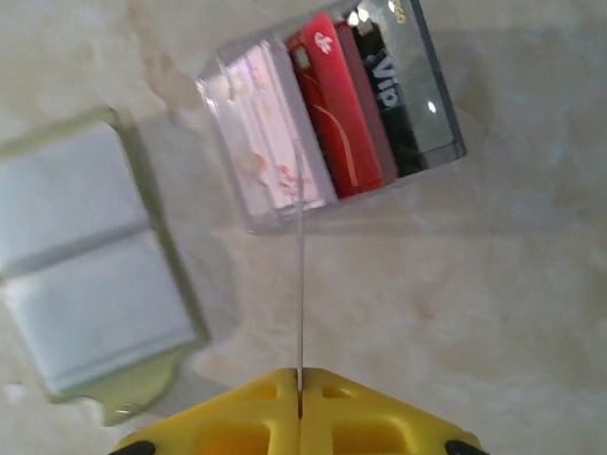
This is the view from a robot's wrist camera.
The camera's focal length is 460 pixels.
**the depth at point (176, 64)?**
282 mm

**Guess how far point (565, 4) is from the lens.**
309 mm

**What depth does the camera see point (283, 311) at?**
297 mm

